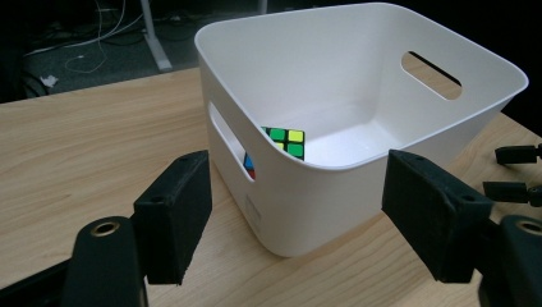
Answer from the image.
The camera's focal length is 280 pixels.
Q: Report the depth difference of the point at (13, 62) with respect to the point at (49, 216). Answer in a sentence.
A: The front-to-back separation from the point at (49, 216) back to the point at (13, 62) is 107 centimeters.
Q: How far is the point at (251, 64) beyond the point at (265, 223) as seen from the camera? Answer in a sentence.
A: The front-to-back separation from the point at (265, 223) back to the point at (251, 64) is 6 centimeters.
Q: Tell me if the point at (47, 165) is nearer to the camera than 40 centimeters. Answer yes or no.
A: Yes
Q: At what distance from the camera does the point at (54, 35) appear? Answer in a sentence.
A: The range from the camera to the point at (54, 35) is 163 centimeters.
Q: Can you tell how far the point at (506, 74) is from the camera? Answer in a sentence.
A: Judging by eye, the point at (506, 74) is 26 centimeters from the camera.
